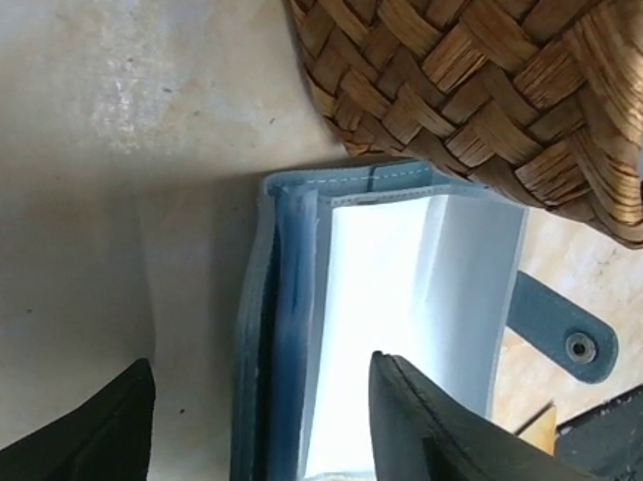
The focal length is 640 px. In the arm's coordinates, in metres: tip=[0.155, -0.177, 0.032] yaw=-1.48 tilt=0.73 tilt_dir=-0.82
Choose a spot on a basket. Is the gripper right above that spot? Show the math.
Basket: pixel (474, 35)
Going straight down, the gripper lands at: (271, 371)
Gap right in the image ≈ 0.015 m
Gap up in the image ≈ 0.075 m
Image right, in the arm's axes = (cos(yaw), sin(yaw)) = (cos(-1.48), sin(-1.48)) = (0.091, -0.996)
Image up, in the arm's axes = (-sin(yaw), cos(yaw)) = (0.996, 0.091)
Move = gap right · image right + gap up · image up = 0.015 · (0.091, -0.996) + 0.075 · (0.996, 0.091) = (0.076, -0.008) m
Target = tip + move = (0.155, -0.177) + (0.076, -0.008) = (0.231, -0.185) m
Length of the move = √(0.076² + (-0.008)²) = 0.076 m
Lined up (within 0.02 m)? 0.076 ≥ 0.02, so no
